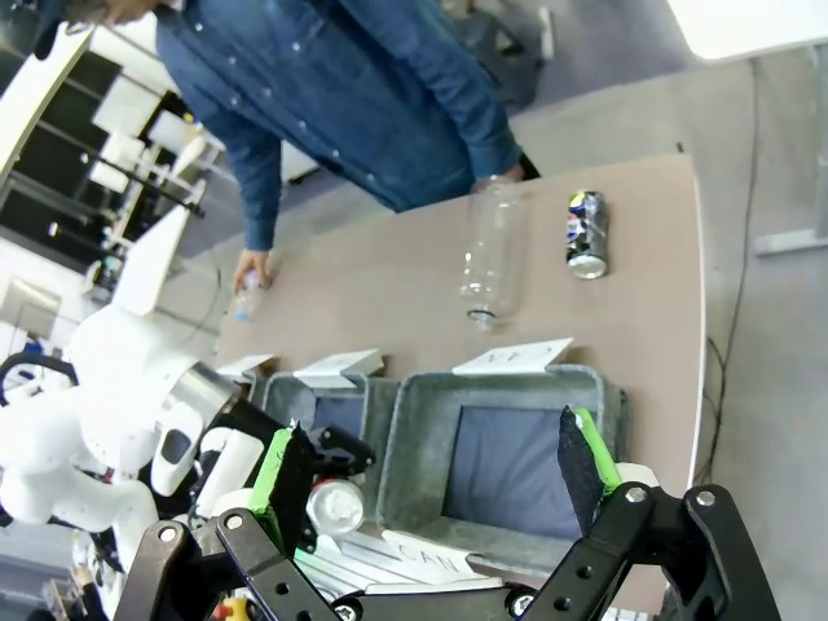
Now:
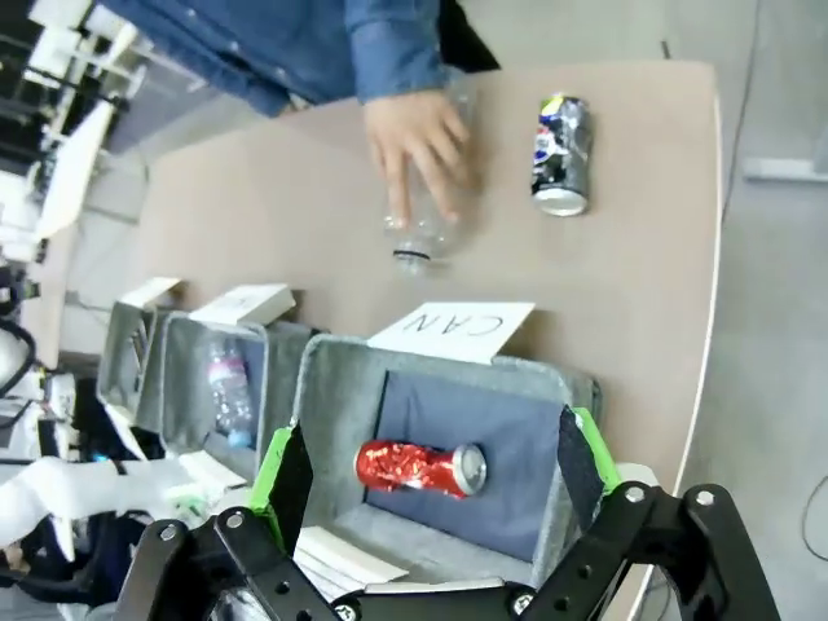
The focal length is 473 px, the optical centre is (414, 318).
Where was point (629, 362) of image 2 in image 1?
[646, 375]
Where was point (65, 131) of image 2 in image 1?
[126, 235]
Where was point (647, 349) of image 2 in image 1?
[659, 364]
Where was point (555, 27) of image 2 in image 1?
[584, 142]
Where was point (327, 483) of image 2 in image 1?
[412, 499]
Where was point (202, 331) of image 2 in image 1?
[298, 392]
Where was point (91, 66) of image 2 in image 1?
[153, 175]
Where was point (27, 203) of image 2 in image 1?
[85, 300]
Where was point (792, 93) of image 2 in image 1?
[792, 171]
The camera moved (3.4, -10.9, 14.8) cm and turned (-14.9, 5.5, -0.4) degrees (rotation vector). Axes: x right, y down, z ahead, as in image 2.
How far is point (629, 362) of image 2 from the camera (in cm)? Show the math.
Same point in image 1: (646, 375)
Lens distortion: too large to triangulate
Estimated depth ~ 39.3 cm
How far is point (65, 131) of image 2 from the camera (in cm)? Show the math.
Same point in image 1: (126, 235)
Lens distortion: too large to triangulate
Estimated depth ~ 383.6 cm
